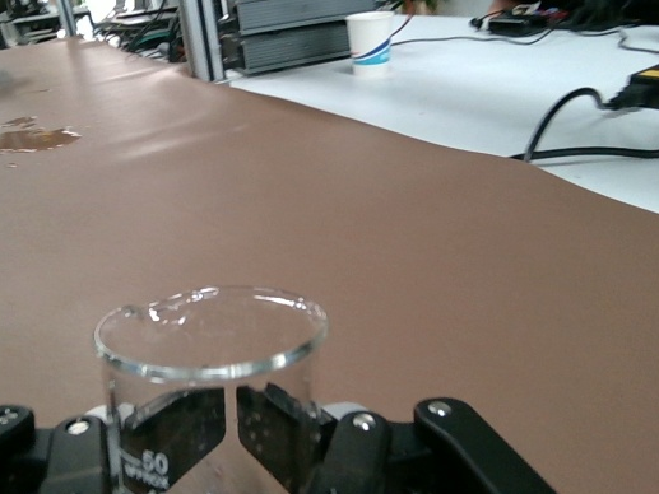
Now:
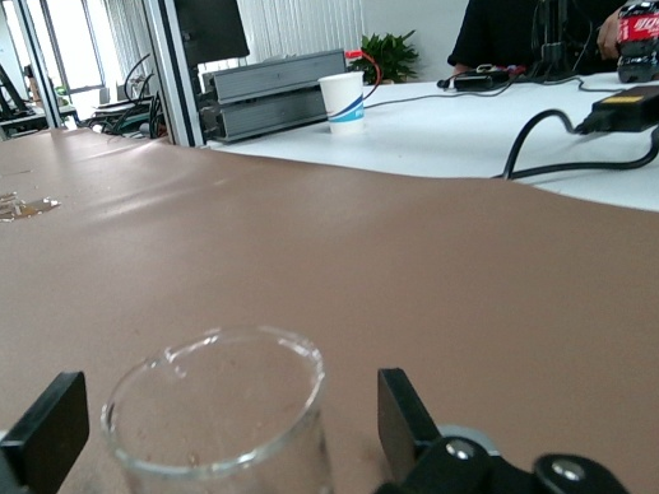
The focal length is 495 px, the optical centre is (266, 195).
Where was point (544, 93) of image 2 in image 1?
[582, 47]
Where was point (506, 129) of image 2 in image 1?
[535, 90]
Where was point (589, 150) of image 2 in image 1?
[616, 130]
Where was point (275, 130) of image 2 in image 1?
[297, 65]
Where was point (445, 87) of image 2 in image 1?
[478, 26]
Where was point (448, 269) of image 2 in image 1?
[455, 262]
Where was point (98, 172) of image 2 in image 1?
[117, 100]
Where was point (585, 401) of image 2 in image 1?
[562, 423]
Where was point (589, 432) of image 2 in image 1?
[560, 454]
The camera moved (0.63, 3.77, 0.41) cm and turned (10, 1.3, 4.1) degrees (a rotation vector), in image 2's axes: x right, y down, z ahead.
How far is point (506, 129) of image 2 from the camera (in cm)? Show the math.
Same point in image 1: (535, 90)
Lens distortion: small
With the camera's turn undone = (535, 90) rotated by (-10, -1.3, -4.1) degrees = (510, 161)
Shift in y = 161 − 129 = 32 px
Pixels from centre = 161 − 195 = -34 px
Depth = (focal length × move down − pixels from centre × move ahead) / shift = (495 × 3.77 − (-34) × 0.41) / 32 = (1866.15 − (-13.94)) / 32 = 1880.09 / 32 = 58.8 cm
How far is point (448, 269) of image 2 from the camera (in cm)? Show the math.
Same point in image 1: (455, 262)
Lens distortion: small
With the camera's turn undone = (455, 262) rotated by (-10, -1.3, -4.1) degrees = (457, 338)
Shift in y = 338 − 269 = 69 px
Pixels from centre = 338 − 195 = 143 px
Depth = (focal length × move down − pixels from centre × move ahead) / shift = (495 × 3.77 − 143 × 0.41) / 69 = (1866.15 − 58.63) / 69 = 1807.52 / 69 = 26.2 cm
